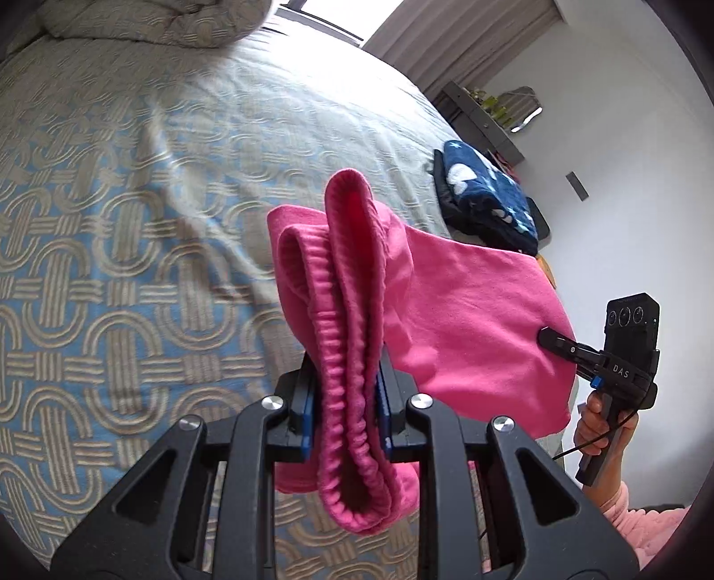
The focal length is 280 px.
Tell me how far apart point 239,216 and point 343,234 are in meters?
0.18

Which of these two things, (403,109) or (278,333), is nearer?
(278,333)

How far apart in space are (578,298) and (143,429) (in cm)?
249.5

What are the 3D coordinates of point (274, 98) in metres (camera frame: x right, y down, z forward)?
(-0.119, -0.312, 0.379)

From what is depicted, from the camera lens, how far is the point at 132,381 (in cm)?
13.8

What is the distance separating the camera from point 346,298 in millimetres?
97

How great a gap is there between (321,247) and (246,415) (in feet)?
0.21

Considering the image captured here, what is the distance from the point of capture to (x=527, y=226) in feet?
1.74

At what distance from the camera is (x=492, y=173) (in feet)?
1.85

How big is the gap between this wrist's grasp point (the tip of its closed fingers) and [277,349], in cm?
10.2

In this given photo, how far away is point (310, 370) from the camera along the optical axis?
0.321 ft

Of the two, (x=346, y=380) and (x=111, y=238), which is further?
(x=111, y=238)

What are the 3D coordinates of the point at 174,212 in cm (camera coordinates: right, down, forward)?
(-15.6, -6.4, 21.1)

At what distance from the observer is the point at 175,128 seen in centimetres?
24.7

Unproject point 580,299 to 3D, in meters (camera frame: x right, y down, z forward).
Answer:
(1.886, 0.141, 1.592)

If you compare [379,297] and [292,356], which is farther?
[292,356]

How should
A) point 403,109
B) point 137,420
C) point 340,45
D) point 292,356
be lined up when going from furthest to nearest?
point 340,45, point 403,109, point 292,356, point 137,420

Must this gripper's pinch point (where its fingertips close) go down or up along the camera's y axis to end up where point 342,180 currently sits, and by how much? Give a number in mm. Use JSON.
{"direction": "up", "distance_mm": 76}

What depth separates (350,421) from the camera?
0.08 metres

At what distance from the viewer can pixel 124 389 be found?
0.13 meters

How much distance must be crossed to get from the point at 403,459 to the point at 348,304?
0.06 m

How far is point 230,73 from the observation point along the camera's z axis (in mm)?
354

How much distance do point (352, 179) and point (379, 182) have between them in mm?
334

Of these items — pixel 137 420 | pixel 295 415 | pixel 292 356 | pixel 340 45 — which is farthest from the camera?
pixel 340 45

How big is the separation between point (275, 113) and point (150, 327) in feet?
1.16

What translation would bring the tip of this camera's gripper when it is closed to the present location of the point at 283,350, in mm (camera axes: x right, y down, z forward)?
(-50, 21, 86)

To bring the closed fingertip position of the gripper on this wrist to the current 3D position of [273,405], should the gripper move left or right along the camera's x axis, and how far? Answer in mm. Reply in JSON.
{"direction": "left", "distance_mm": 22}
